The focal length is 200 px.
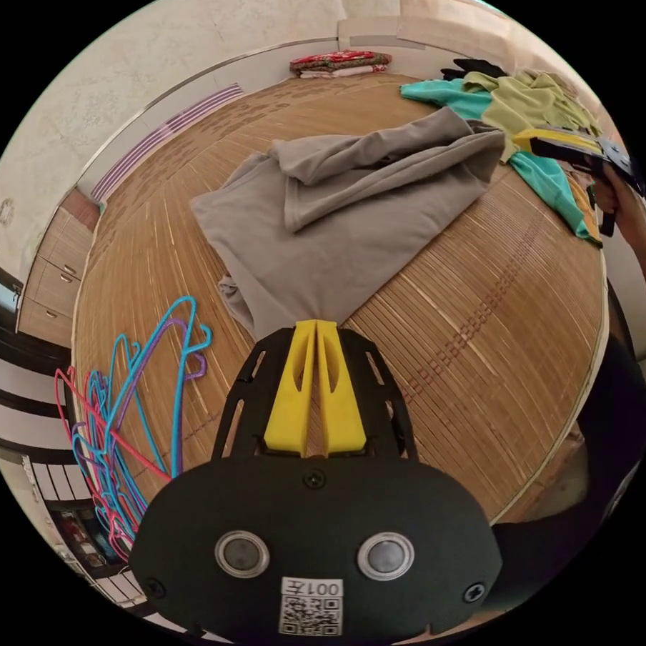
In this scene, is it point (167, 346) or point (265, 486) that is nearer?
point (265, 486)

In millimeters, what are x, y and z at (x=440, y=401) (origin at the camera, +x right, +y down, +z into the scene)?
(99, 66, 145)

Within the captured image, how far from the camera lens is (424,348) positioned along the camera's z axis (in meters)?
0.162

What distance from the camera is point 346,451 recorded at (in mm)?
61

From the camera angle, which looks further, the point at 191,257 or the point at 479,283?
the point at 191,257

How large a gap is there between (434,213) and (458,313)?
0.380 ft

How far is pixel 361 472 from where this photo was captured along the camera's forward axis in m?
0.047

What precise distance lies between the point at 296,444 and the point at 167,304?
0.949ft

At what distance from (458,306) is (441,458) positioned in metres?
0.138

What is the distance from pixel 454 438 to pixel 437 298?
0.419 ft

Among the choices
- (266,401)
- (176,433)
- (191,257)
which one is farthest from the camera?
(191,257)

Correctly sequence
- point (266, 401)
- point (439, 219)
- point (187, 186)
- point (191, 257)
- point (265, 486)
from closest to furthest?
point (265, 486) → point (266, 401) → point (439, 219) → point (191, 257) → point (187, 186)

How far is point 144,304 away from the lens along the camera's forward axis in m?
0.254

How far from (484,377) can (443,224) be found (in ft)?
0.551

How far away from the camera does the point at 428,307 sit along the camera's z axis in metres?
0.172

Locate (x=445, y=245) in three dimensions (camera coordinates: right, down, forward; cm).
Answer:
(13.5, -8.5, 18.9)

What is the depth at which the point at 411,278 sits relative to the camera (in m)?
0.184

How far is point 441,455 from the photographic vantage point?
0.130 m

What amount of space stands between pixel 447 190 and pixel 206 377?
0.361 m

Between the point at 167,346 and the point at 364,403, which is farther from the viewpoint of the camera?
the point at 167,346

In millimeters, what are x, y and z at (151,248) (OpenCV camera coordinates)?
(-349, -153, 304)

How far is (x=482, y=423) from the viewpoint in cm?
13.0

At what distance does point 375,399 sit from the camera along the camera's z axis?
0.250ft
